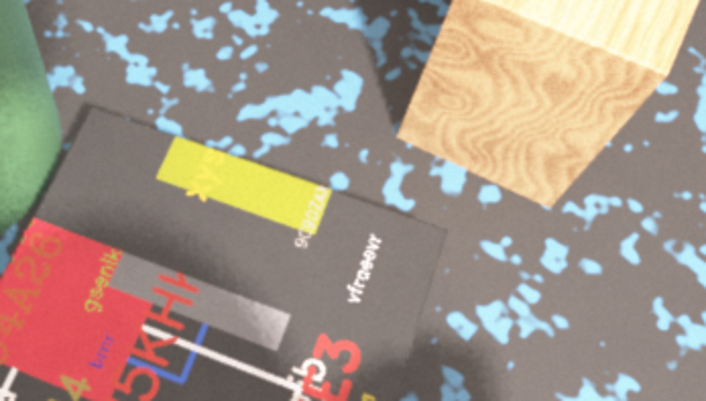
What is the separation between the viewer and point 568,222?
0.878ft

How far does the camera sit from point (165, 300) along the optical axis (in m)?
0.21

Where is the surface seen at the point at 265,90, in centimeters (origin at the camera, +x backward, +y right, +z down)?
(-27.2, -2.9, -3.6)

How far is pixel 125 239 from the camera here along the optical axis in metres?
0.22

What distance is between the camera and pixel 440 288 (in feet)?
0.83

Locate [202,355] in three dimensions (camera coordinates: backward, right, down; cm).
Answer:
(-20.8, -3.8, 4.0)

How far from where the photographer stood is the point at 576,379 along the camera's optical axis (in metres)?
0.25

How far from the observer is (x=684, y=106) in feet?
0.96

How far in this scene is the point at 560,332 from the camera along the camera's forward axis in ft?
0.82

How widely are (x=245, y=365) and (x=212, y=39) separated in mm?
120

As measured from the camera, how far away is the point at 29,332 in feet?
0.67

